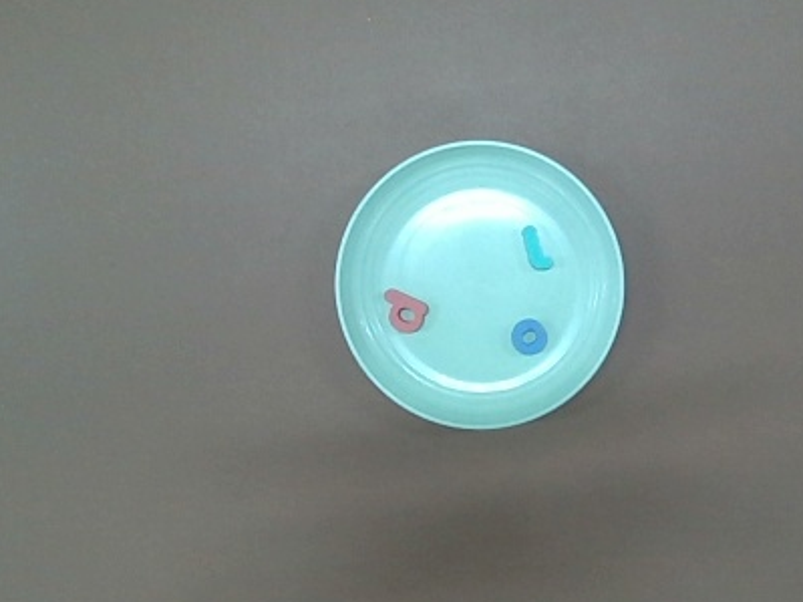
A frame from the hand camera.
What would you say the width of the green plate at (479,278) is? Reply in plain English. Looks like 19.6 cm.
Please tell me the depth of the green plate at (479,278) as seen from the camera. Reply in plain English. Maybe 55.2 cm.
